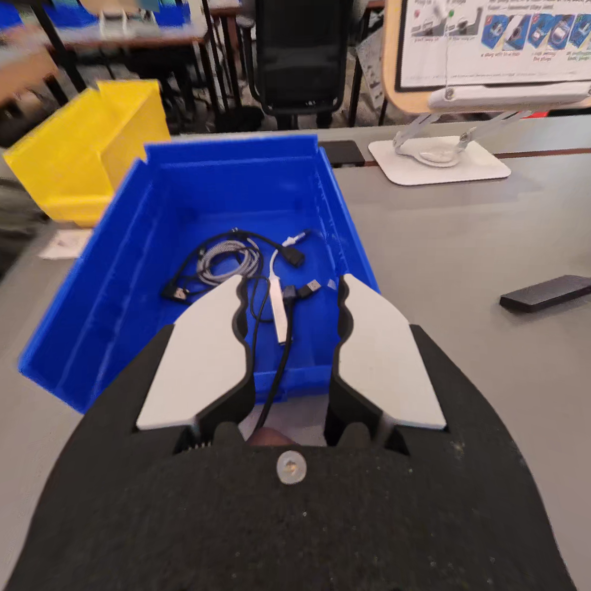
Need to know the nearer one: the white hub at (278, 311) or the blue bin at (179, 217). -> Pretty sure it's the white hub.
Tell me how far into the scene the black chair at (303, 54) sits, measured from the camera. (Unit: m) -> That's 1.303 m.
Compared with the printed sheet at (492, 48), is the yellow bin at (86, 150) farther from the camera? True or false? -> true
